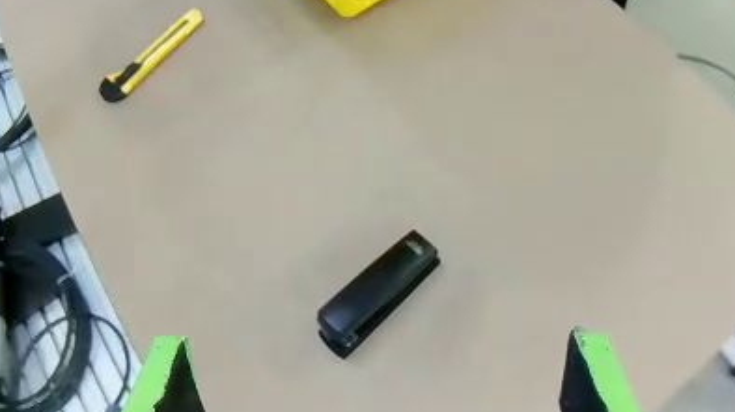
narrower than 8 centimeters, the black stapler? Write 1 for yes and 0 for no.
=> 1
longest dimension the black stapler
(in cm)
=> 11.8
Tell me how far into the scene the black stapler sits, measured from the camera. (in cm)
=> 52.7
